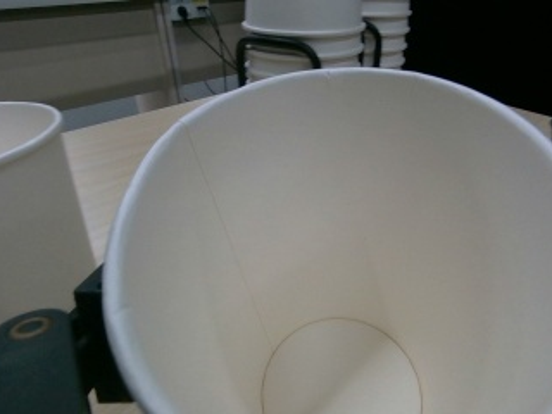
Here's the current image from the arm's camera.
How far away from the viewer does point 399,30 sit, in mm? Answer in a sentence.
Point 399,30 has a depth from the camera of 316 millimetres.
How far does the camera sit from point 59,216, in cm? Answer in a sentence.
The camera sees point 59,216 at a depth of 19.8 centimetres.
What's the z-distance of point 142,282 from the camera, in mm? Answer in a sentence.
From the viewpoint of this photo, point 142,282 is 67 millimetres away.
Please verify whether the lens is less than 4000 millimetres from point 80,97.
yes
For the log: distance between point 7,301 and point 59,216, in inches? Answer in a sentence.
distance from point 7,301 to point 59,216 is roughly 2.0 inches
